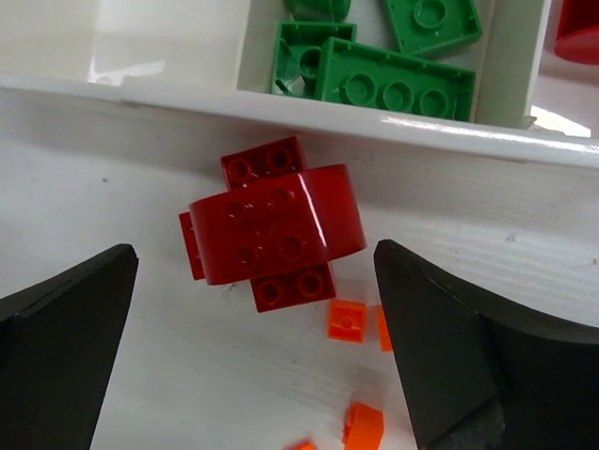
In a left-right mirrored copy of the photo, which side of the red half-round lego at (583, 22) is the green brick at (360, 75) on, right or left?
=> right
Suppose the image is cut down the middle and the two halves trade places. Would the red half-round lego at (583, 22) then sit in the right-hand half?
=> no
